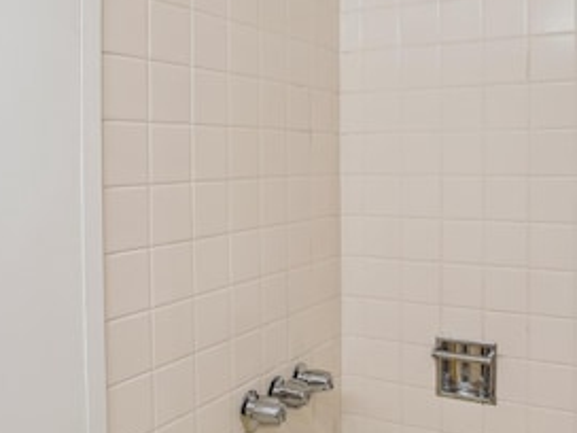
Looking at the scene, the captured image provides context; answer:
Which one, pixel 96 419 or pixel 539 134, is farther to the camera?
pixel 539 134

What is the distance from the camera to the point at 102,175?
1.04 meters

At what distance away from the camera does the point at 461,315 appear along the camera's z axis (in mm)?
1563

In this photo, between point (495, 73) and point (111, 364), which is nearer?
point (111, 364)

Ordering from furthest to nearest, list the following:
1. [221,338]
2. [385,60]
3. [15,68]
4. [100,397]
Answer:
[385,60], [221,338], [100,397], [15,68]

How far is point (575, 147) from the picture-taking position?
137cm

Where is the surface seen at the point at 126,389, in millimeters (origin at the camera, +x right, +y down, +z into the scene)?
(-264, 283, 1121)

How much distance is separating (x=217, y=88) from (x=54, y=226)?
44 cm

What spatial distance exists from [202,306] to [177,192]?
24cm

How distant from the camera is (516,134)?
1.43 m

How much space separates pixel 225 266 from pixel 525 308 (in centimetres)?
72

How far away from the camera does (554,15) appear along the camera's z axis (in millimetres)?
1353

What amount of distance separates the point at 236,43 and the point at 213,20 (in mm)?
81

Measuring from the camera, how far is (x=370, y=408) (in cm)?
173

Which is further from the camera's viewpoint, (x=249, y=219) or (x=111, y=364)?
(x=249, y=219)

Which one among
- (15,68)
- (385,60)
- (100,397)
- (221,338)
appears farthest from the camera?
(385,60)

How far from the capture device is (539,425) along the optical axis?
58.8 inches

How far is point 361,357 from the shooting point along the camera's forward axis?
172cm

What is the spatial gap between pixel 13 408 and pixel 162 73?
0.57 meters

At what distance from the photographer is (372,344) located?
5.58ft

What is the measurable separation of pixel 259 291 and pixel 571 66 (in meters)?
0.87

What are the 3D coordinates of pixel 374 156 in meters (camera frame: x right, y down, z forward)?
(0.23, -0.16, 1.63)

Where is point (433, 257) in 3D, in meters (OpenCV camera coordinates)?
(0.38, 0.10, 1.58)
